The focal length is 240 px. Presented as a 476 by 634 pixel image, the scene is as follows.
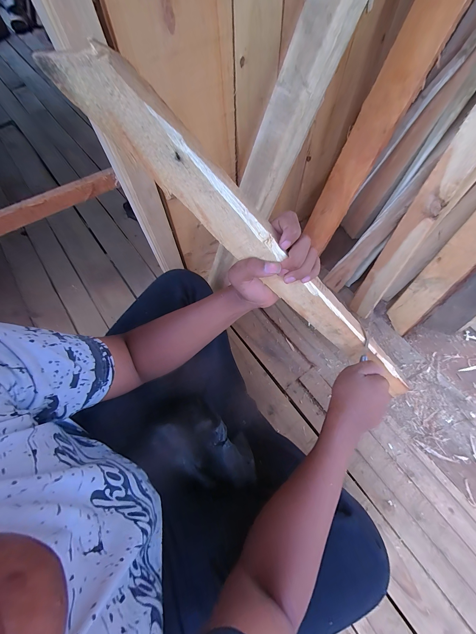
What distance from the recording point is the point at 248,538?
334mm

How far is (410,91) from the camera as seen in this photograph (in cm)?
46.7

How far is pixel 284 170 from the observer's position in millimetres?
463

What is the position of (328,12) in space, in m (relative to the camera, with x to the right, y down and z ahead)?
(0.129, -0.437, 0.349)

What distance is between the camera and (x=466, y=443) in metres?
0.587

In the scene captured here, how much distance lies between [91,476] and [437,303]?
0.779 m

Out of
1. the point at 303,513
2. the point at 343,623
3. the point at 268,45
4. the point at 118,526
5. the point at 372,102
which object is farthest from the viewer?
the point at 372,102

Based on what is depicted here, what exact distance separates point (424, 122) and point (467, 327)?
56.8 centimetres

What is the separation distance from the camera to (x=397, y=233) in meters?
0.591

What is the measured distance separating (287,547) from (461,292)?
0.686 m

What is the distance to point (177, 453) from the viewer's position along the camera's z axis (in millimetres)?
399

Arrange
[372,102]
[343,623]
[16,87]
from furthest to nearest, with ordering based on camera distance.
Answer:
[16,87] > [372,102] > [343,623]

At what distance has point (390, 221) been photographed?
0.647 metres

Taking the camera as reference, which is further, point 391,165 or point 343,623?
point 391,165

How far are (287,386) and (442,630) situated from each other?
1.661 feet

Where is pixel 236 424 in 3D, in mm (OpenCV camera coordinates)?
(-2, 223, 505)

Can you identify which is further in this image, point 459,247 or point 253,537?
point 459,247

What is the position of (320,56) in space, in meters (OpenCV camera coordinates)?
(0.125, -0.394, 0.367)

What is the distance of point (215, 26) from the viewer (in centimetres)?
35.5

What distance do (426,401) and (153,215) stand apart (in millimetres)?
805

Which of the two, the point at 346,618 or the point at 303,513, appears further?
the point at 346,618

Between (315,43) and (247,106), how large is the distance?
13.8cm

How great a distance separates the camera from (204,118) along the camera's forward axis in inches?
17.95
